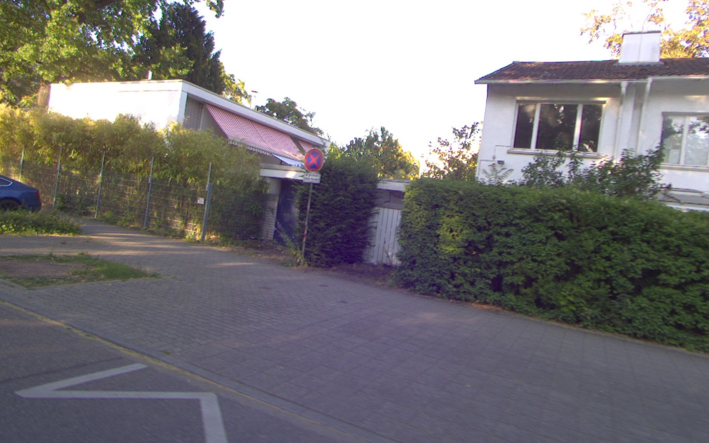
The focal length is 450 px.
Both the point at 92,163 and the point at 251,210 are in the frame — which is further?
the point at 92,163

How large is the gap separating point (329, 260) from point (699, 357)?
308 inches

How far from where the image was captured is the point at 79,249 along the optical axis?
10.0m

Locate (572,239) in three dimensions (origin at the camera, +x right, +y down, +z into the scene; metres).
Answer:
(4.09, 0.33, 8.32)

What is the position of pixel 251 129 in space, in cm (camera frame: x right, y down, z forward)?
(-539, -464, 2399)

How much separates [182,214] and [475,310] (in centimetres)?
961

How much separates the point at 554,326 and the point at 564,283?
1.26 m

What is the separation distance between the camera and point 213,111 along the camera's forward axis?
2203 cm

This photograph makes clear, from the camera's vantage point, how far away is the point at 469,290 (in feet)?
30.0

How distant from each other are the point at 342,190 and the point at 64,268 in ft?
20.3

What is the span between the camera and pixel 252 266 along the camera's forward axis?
10.6m

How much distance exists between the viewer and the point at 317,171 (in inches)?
452

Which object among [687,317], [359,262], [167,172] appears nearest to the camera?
[687,317]

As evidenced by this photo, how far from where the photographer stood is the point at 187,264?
32.7 feet

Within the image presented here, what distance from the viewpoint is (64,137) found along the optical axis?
648 inches

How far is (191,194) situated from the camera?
14104 mm

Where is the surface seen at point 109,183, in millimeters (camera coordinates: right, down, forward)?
(-8563, -1278, 16256)

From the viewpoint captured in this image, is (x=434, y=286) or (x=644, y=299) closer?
(x=644, y=299)

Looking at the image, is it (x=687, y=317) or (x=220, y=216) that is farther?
(x=220, y=216)

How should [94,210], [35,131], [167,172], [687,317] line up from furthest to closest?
1. [35,131]
2. [94,210]
3. [167,172]
4. [687,317]

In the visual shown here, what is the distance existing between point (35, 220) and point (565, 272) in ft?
40.6

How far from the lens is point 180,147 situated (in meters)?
14.3

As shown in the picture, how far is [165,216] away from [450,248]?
9963 millimetres
